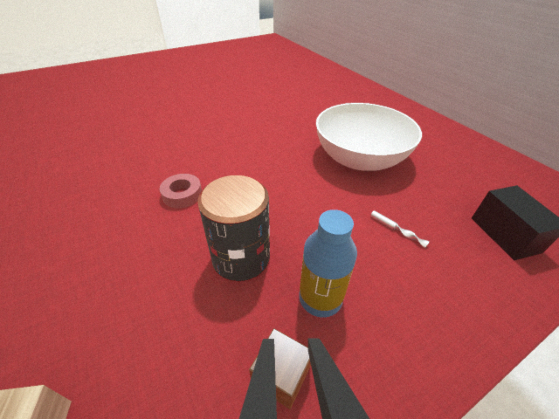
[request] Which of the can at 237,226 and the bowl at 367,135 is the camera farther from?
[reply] That would be the bowl.
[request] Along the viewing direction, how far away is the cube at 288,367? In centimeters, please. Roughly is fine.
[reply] It's roughly 26 centimeters from the lens.
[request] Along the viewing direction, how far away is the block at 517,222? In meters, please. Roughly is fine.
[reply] 0.38 meters, roughly.
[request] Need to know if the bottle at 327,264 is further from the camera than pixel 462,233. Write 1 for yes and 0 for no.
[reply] 0
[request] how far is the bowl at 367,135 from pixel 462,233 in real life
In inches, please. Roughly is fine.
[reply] I'd say 10 inches.
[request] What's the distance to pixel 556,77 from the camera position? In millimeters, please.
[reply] About 493 millimeters.
